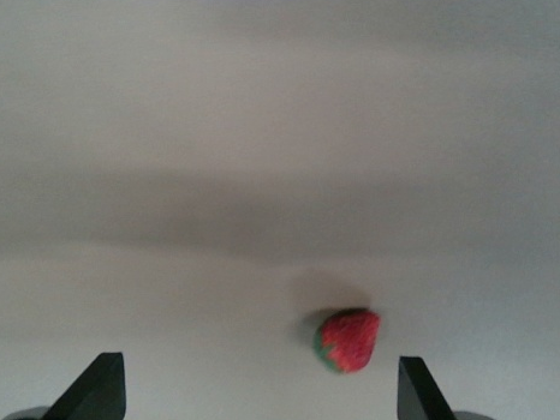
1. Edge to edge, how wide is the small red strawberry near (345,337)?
3.0 cm
